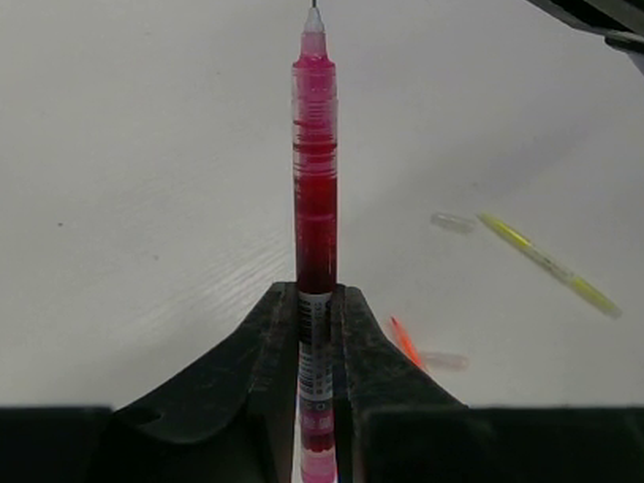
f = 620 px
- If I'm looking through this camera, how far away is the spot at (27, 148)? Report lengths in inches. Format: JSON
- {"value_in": 14.7}
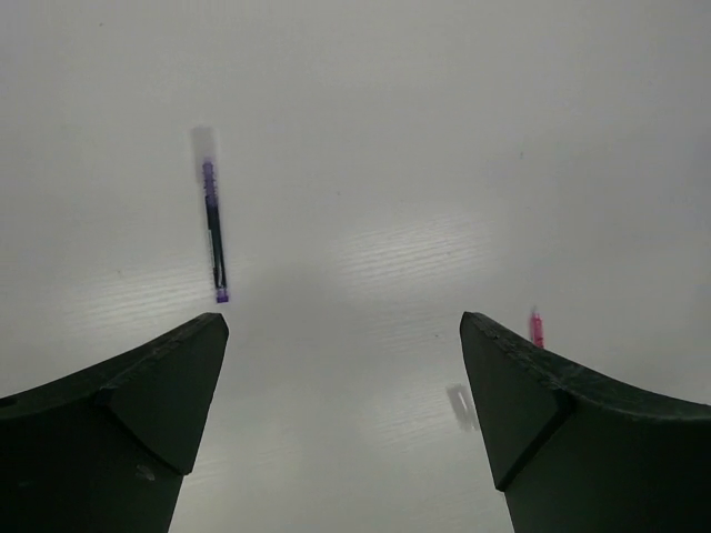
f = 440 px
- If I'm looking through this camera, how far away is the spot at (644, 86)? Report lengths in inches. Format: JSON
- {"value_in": 17.7}
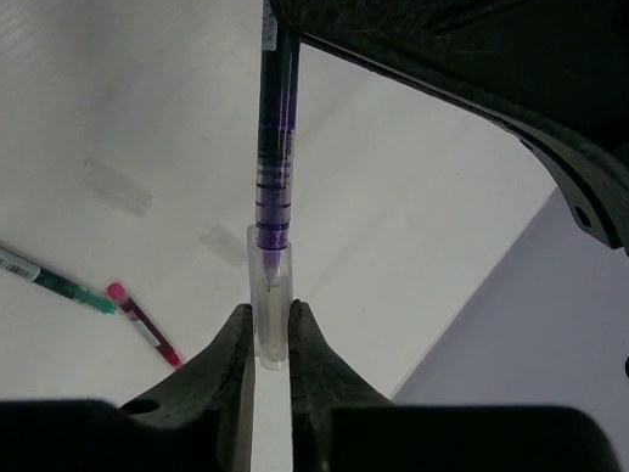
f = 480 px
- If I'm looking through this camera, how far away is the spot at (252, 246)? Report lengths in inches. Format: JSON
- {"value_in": 5.4}
